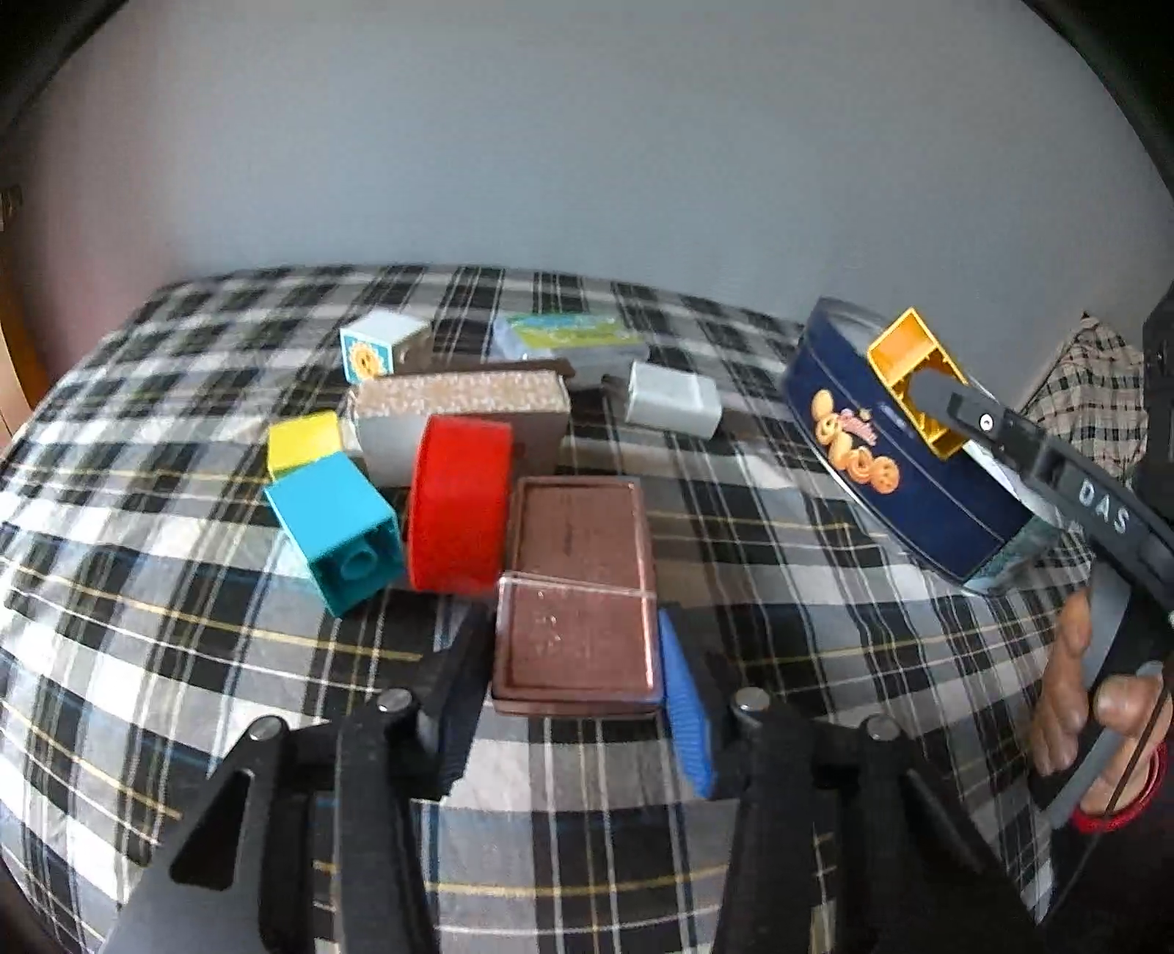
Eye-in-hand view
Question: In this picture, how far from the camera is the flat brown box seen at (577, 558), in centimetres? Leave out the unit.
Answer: 11.9

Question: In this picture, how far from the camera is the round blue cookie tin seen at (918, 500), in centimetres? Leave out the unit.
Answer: 17.3

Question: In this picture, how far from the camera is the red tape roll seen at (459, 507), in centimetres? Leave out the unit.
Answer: 10.7

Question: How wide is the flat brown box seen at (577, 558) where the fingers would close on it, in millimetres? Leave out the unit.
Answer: 40

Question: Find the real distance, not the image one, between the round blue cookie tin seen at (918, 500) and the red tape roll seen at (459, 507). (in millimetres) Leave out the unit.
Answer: 207

